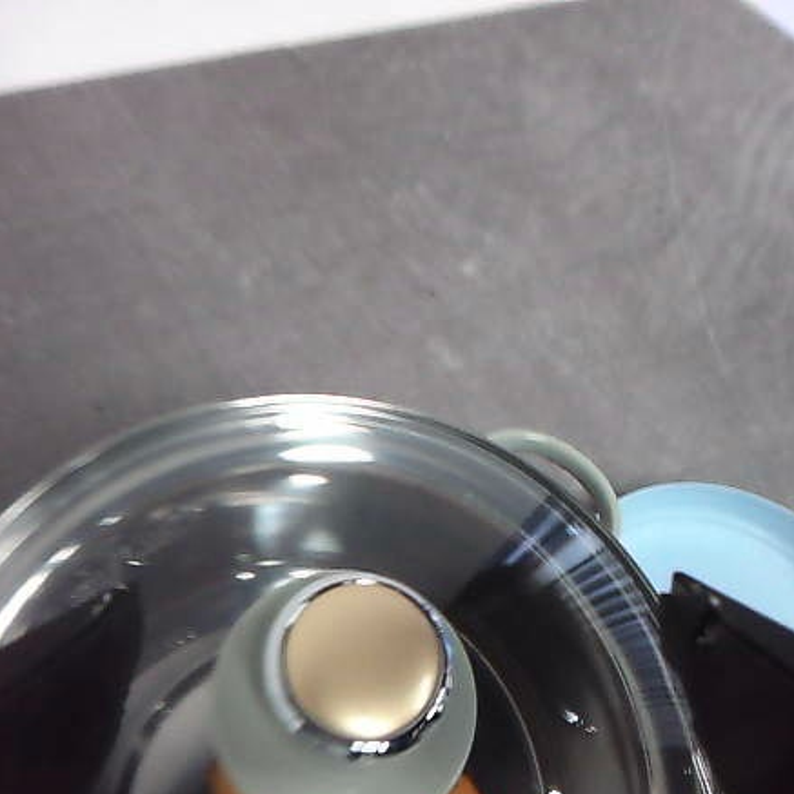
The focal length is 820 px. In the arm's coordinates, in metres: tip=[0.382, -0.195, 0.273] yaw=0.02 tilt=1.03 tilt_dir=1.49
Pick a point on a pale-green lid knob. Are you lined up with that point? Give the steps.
Pale-green lid knob: pixel (346, 700)
Spot straight below the gripper: (352, 749)
Gap right in the image: about -0.002 m
Gap up in the image: about 0.011 m
Image right, in the arm's axes = (cos(yaw), sin(yaw)) = (cos(0.02), sin(0.02)) = (1.000, 0.020)
Image up, in the arm's axes = (-sin(yaw), cos(yaw)) = (-0.020, 1.000)
Move = gap right * image right + gap up * image up = -0.002 * (1.000, 0.020) + 0.011 * (-0.020, 1.000) = (-0.002, 0.011) m
New position = tip + move = (0.382, -0.195) + (-0.002, 0.011) = (0.380, -0.184) m
Distance to move = sqrt((-0.002)^2 + 0.011^2) = 0.011 m
Lined up (within 0.02 m)? 0.011 < 0.02, so yes
